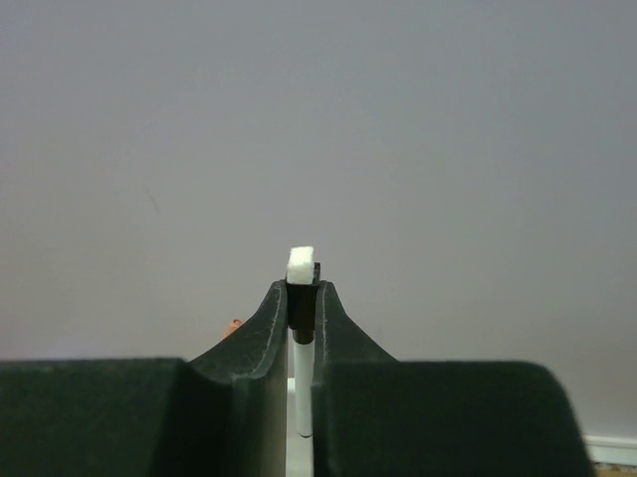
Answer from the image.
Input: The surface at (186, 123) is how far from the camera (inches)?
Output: About 9.5 in.
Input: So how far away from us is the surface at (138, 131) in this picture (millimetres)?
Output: About 251 mm.
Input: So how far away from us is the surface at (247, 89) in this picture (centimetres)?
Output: About 22.0 cm.
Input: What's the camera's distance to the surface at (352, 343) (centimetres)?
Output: About 8.8 cm.
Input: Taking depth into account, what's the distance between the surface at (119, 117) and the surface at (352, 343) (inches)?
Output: About 9.1 in.
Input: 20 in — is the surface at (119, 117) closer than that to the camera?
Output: Yep.
